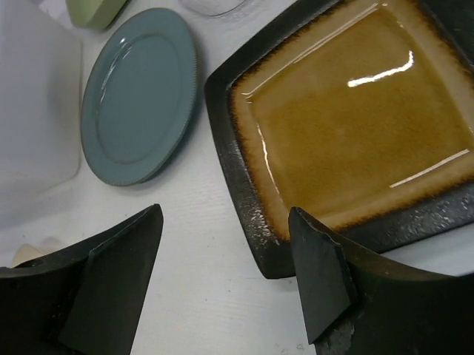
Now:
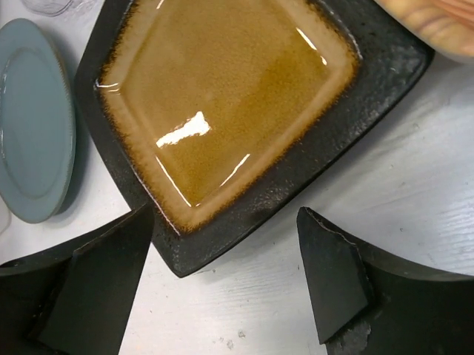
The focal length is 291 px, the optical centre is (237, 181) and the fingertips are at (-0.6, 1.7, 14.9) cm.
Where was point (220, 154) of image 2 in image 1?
[337, 184]
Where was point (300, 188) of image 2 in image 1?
[423, 237]
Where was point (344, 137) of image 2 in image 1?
out of view
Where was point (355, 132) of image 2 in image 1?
out of view
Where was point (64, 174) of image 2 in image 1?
[163, 151]
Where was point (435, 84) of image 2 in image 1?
out of view
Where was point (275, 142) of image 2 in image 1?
[399, 190]
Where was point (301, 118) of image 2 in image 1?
[434, 179]
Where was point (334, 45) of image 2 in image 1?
out of view
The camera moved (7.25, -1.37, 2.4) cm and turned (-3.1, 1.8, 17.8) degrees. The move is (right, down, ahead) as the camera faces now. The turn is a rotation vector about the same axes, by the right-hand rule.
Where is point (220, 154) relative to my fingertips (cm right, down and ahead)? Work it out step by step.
In image 1: (337, 184)
Lens distortion: small
Corrected for the turn = (337, 184) rotated by (3.1, -1.8, -17.8) degrees = (321, 139)
Shift in x = 321 - 220 = 101 px
Pixels from centre = 321 - 237 = 84 px
Depth = (focal length × move right - pixels from centre × move ahead) / shift = (291 × 7.25 - 84 × 2.4) / 101 = (2109.75 - 201.6) / 101 = 1908.15 / 101 = 18.9 cm
Right of the camera = (x - centre x) × depth / focal length = (220 - 237) × 18.9 / 291 = -1.1 cm
Down from the camera = (y - centre y) × depth / focal length = (154 - 181) × 18.9 / 291 = -1.8 cm
Offset = (right, down, depth) - fingertips = (-1.1, -1.8, 18.9) - (-0.6, 1.7, 14.9) = (-0.5, -3.5, 4.0) cm
Would closing now pinch that exact spot? no
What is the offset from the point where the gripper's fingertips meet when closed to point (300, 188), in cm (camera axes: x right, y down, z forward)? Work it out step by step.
In image 1: (423, 237)
Lens distortion: small
Corrected for the turn = (423, 237) rotated by (3.1, -1.8, -17.8) degrees = (415, 164)
Shift in x = 415 - 300 = 115 px
Pixels from centre = 415 - 237 = 178 px
Depth = (focal length × move right - pixels from centre × move ahead) / shift = (291 × 7.25 - 178 × 2.4) / 115 = (2109.75 - 427.2) / 115 = 1682.55 / 115 = 14.6 cm
Right of the camera = (x - centre x) × depth / focal length = (300 - 237) × 14.6 / 291 = 3.2 cm
Down from the camera = (y - centre y) × depth / focal length = (188 - 181) × 14.6 / 291 = 0.4 cm
Offset = (right, down, depth) - fingertips = (3.2, 0.4, 14.6) - (-0.6, 1.7, 14.9) = (3.8, -1.3, -0.3) cm
Would closing now pinch that exact spot? maybe
